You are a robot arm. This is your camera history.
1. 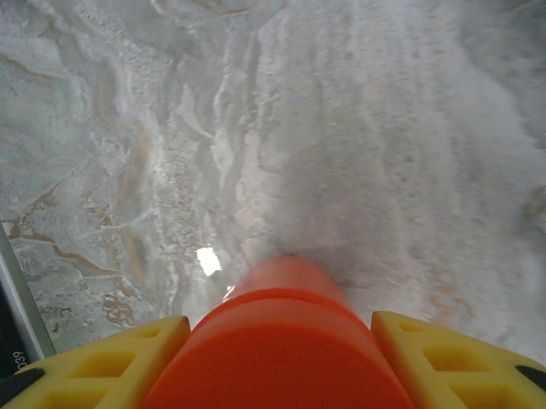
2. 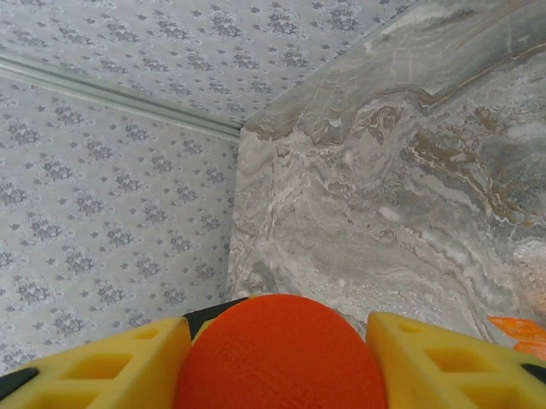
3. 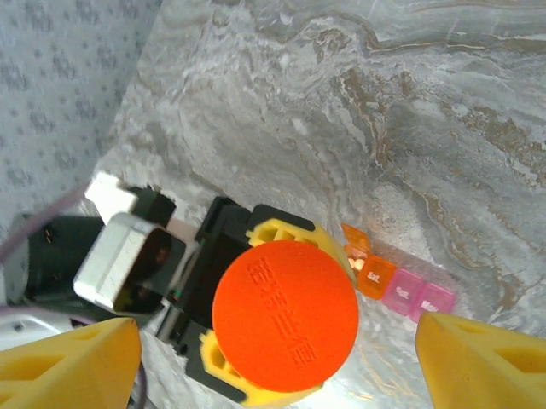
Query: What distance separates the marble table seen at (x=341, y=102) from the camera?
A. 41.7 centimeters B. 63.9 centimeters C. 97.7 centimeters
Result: A
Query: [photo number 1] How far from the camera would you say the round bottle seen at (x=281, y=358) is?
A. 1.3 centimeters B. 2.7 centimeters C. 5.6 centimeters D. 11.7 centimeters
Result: C
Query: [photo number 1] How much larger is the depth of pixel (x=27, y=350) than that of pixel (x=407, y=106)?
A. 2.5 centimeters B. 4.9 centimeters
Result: B
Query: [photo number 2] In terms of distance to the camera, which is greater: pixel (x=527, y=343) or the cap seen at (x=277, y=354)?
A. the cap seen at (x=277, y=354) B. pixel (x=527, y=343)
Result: B
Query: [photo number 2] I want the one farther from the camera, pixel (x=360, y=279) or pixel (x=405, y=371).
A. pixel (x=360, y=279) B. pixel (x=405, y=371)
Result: A
